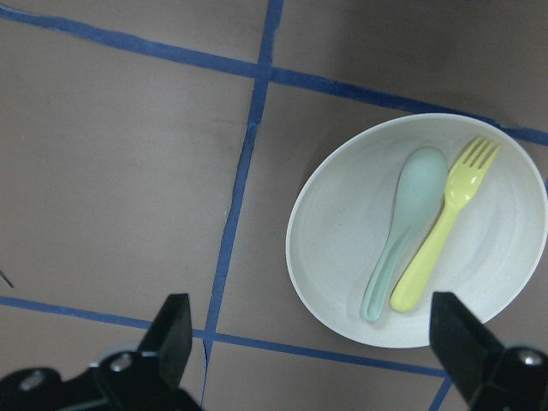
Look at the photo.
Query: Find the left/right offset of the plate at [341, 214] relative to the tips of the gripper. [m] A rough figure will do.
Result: right: 0.03
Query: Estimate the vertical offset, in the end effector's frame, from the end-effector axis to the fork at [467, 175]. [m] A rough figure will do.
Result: up: 0.03
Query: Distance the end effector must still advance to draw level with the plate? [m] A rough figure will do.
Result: 0.17
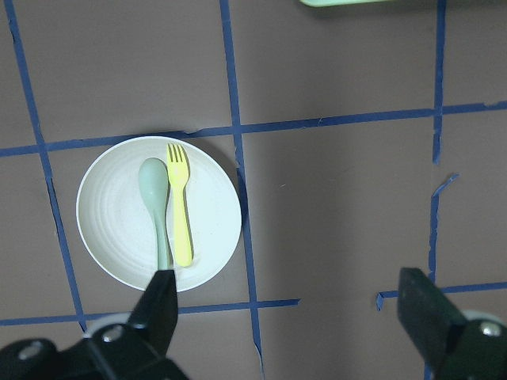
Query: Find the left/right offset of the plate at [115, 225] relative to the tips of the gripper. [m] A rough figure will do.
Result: left: 0.20
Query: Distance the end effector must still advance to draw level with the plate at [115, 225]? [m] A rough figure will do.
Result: 0.30
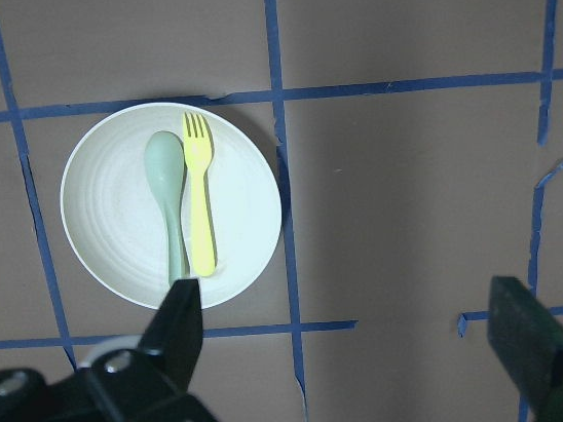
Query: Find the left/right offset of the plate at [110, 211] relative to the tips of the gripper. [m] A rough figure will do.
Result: left: 0.21
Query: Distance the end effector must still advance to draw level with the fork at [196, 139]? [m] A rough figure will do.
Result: 0.28
